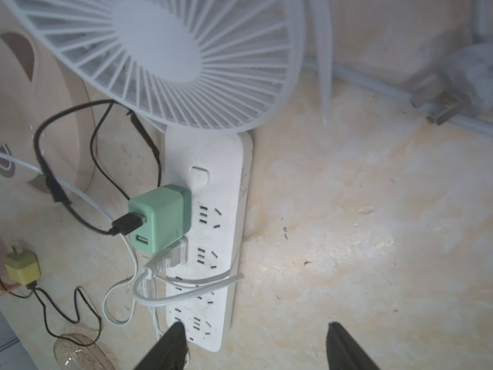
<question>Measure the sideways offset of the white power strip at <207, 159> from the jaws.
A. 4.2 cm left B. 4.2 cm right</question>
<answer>A</answer>
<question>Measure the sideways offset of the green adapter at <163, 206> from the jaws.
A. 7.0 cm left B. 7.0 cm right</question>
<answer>A</answer>
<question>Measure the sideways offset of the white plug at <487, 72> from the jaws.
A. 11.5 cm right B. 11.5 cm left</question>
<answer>A</answer>
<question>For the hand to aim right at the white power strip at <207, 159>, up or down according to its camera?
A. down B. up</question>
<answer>B</answer>
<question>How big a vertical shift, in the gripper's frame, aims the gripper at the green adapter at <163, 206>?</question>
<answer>0.9 cm up</answer>
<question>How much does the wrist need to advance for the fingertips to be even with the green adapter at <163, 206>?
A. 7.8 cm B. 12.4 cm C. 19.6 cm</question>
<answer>A</answer>
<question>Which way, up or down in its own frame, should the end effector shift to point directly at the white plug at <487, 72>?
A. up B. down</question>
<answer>A</answer>
